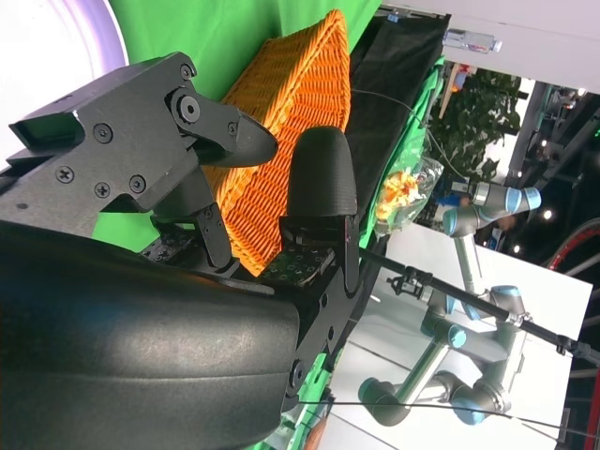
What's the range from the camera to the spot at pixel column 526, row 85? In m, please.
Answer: About 3.987 m.
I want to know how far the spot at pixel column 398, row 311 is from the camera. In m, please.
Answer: About 1.603 m.
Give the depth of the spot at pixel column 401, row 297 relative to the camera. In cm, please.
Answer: About 152.1 cm.
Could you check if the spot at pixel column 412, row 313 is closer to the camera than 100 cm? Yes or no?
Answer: No.
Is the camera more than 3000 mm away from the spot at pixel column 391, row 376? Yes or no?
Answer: No.
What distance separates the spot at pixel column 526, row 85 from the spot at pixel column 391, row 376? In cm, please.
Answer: About 378.0 cm.
